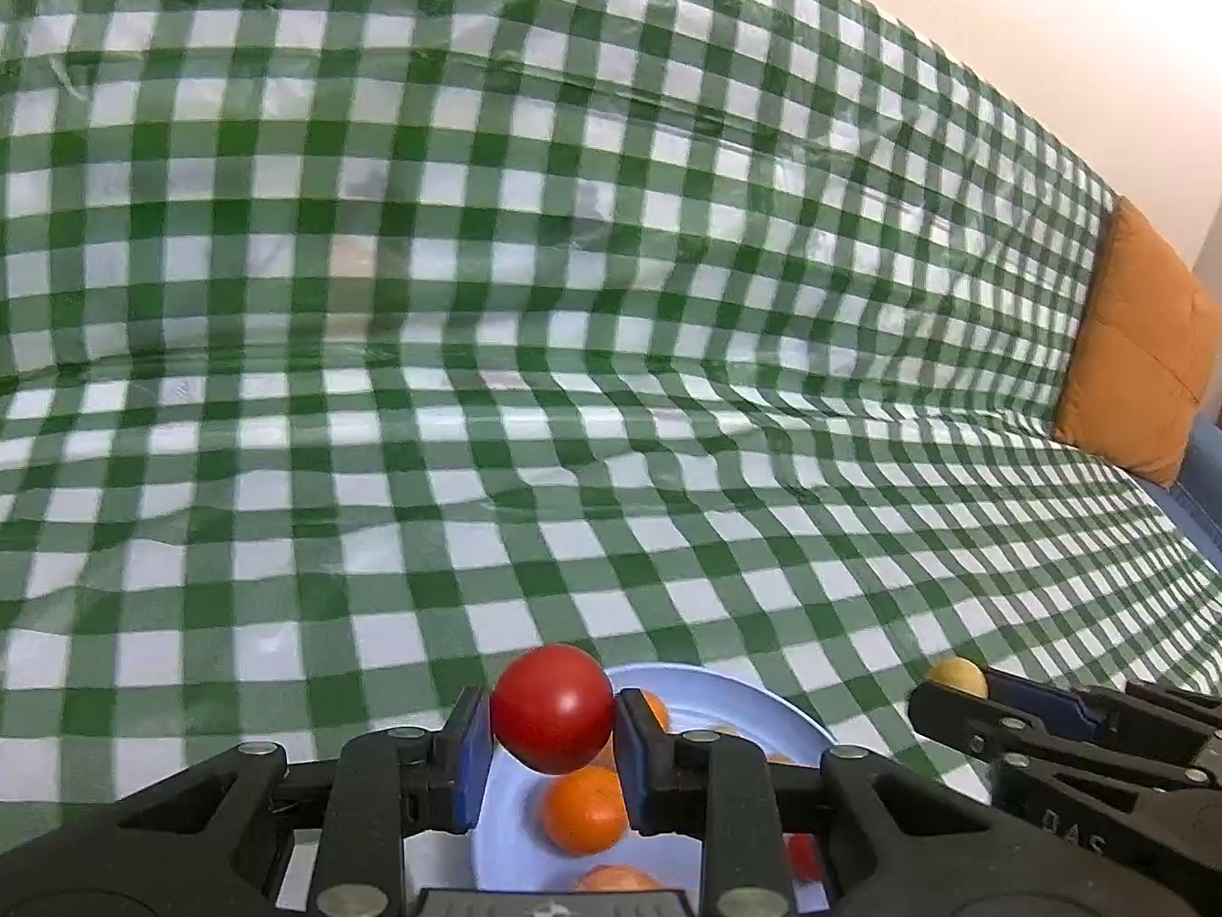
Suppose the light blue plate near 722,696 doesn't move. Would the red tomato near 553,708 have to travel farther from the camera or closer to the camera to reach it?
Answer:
farther
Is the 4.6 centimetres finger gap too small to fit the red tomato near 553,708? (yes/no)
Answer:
no
